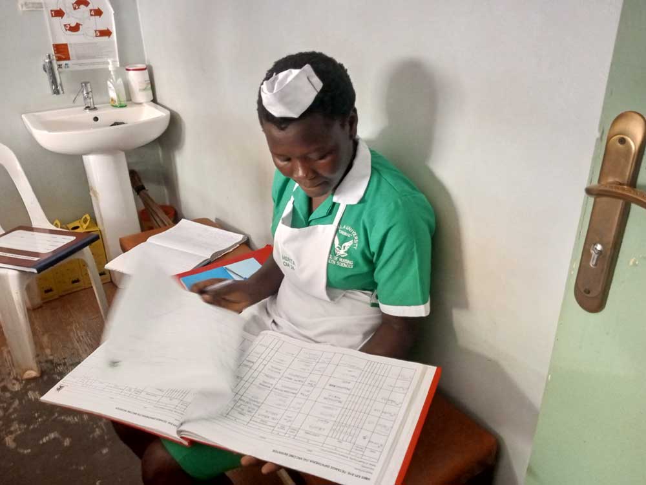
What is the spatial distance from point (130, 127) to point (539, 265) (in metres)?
1.69

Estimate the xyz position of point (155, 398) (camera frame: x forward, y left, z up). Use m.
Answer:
(0.86, 0.30, -0.27)

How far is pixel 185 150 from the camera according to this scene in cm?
217

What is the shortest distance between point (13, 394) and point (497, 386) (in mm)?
1610

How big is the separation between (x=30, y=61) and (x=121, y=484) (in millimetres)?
1766

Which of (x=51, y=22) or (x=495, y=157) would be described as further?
(x=51, y=22)

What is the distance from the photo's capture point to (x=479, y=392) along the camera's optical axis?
104cm

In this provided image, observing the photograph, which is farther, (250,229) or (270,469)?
(250,229)

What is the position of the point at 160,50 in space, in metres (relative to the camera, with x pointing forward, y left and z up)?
(2.11, 0.70, 0.83)

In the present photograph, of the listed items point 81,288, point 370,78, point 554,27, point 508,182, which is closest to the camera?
point 554,27

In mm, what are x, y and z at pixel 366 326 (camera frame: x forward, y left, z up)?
(1033, -92, -177)

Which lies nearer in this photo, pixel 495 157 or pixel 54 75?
pixel 495 157

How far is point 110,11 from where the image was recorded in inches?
85.4

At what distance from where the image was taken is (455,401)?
111 centimetres

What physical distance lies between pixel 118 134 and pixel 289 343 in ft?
4.59

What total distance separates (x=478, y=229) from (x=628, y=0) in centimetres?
47

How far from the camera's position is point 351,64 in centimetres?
107

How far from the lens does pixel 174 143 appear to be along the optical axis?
2252 mm

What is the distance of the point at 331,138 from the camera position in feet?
2.85

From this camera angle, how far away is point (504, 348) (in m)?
0.95

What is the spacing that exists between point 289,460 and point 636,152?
600 millimetres

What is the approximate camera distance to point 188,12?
173cm

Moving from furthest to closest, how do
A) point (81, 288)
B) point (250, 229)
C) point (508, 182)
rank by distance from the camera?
1. point (81, 288)
2. point (250, 229)
3. point (508, 182)
